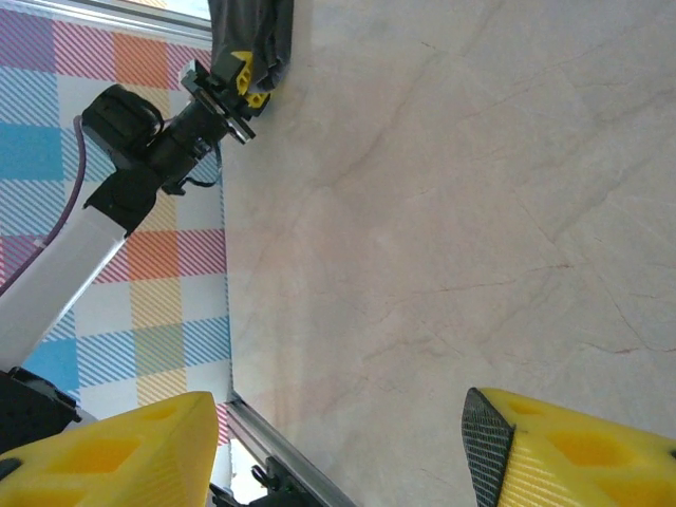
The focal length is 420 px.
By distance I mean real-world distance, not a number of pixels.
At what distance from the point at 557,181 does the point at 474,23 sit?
12.8 centimetres

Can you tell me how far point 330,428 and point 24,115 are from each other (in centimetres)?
66.0

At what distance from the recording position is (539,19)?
0.806ft

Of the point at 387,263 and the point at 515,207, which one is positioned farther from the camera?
the point at 387,263

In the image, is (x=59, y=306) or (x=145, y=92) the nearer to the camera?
(x=59, y=306)

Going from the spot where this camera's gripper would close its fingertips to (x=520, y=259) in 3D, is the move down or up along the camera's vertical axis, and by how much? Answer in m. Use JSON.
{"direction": "up", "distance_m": 0.032}

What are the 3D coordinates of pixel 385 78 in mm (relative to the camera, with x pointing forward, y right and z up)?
(365, 46, 155)

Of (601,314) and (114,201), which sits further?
(114,201)

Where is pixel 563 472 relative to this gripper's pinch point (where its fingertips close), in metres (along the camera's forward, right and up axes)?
(-0.035, 0.031, 0.005)

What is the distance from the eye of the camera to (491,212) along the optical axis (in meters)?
0.282

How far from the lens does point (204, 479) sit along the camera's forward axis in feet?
0.283

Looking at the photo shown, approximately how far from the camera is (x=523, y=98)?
0.257m

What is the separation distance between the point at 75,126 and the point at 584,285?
0.657 m

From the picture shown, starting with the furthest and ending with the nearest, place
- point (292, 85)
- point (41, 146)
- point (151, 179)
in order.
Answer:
point (41, 146)
point (292, 85)
point (151, 179)

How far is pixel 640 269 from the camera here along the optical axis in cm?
20.9

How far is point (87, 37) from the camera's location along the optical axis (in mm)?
691

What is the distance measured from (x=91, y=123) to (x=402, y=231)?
1.208 feet

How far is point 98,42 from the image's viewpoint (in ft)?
2.300

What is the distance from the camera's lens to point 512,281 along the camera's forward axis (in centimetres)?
27.1

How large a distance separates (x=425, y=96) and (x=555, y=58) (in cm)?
10.5

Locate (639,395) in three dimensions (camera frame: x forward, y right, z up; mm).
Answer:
(214, 159, -73)

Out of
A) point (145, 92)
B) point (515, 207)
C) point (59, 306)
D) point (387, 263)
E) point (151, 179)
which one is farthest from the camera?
point (145, 92)

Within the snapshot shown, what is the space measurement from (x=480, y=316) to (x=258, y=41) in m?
0.414

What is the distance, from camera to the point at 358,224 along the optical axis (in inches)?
16.24

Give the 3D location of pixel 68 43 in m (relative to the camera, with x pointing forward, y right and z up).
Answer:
(0.677, -0.437, 0.348)

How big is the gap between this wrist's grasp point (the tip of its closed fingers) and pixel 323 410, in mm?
430

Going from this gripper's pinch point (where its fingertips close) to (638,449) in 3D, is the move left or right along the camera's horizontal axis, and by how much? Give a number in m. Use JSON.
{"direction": "right", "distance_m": 0.045}
